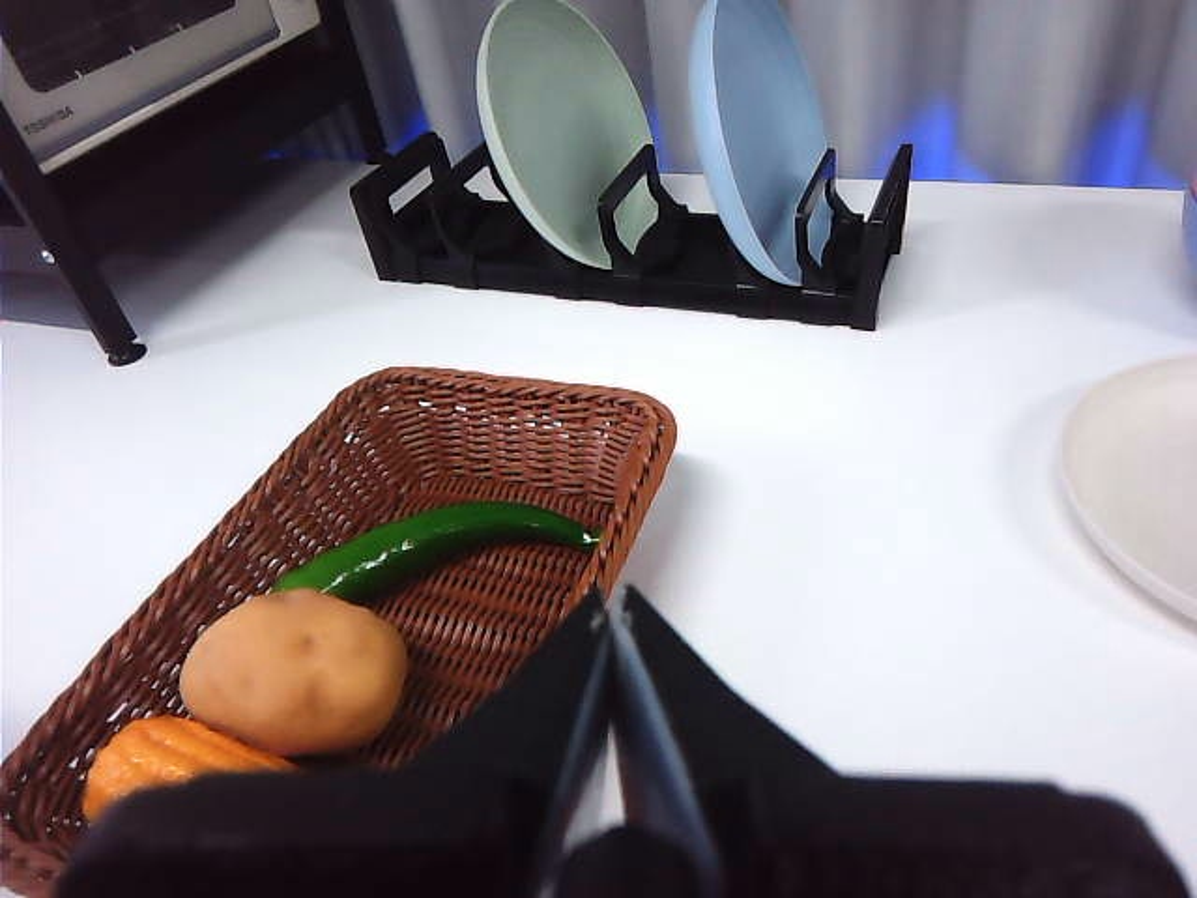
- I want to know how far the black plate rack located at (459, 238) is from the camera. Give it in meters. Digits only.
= 0.693
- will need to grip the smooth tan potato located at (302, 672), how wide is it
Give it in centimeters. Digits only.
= 8.2
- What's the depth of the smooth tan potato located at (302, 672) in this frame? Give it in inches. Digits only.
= 12.7
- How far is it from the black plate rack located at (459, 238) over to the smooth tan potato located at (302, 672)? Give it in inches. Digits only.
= 17.7
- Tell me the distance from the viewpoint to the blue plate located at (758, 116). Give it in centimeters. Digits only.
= 59.5
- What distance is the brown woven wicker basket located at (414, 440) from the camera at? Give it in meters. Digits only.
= 0.485
